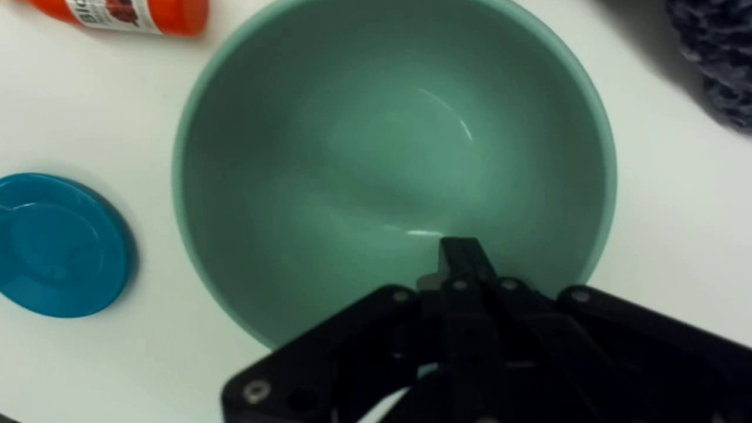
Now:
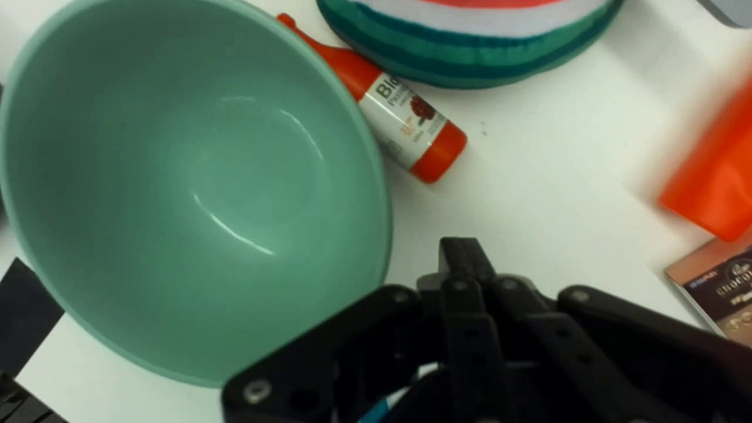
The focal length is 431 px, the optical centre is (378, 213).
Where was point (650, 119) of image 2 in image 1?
out of view
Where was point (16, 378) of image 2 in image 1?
out of view
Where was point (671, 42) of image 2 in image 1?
out of view
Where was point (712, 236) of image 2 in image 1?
out of view
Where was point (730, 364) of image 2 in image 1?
on the gripper
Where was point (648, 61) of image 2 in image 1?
out of view
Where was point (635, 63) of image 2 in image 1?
out of view
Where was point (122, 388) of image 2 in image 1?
out of view
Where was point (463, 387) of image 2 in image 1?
on the gripper
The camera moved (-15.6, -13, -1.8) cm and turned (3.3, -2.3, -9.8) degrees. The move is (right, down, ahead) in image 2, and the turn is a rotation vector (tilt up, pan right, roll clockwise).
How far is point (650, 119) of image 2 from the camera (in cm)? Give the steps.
Same point in image 1: out of view, so can't triangulate
Estimated depth: about 21.8 cm
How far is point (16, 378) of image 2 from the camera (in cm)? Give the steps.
Same point in image 1: out of view, so can't triangulate
Estimated depth: about 33.9 cm
